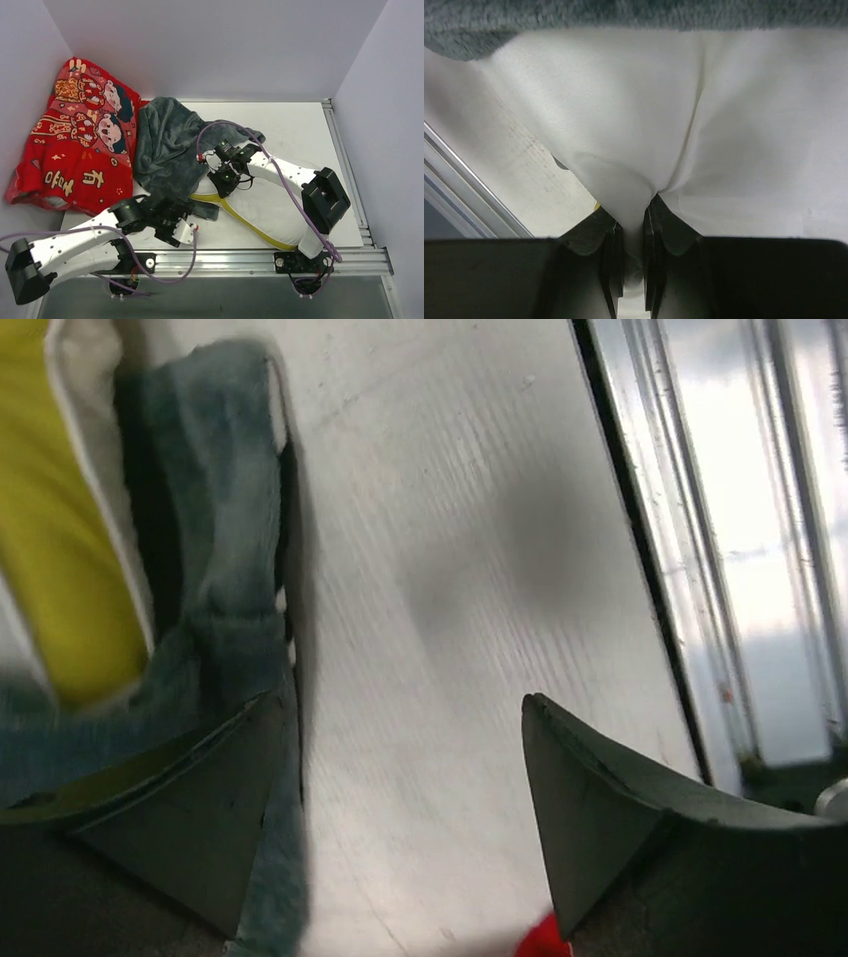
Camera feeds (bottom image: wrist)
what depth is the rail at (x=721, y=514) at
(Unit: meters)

0.172 meters

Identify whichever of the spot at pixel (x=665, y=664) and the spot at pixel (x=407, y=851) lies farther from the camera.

The spot at pixel (x=407, y=851)

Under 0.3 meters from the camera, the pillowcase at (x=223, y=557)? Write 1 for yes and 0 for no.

1

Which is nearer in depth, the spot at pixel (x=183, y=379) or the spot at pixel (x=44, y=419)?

The spot at pixel (x=44, y=419)

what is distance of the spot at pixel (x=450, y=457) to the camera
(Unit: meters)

0.192 meters

